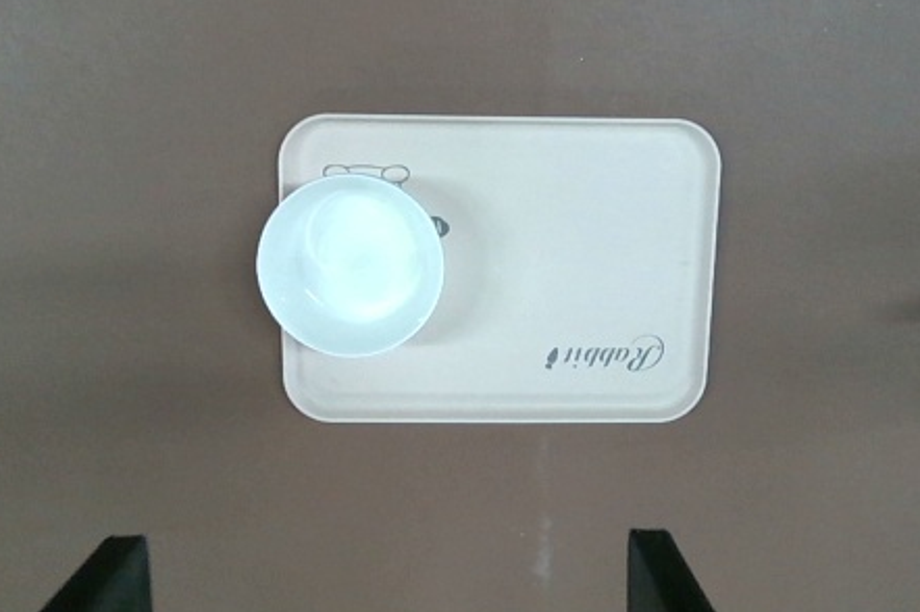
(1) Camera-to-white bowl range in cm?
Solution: Approximately 55.3 cm.
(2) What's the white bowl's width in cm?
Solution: Approximately 11.9 cm.
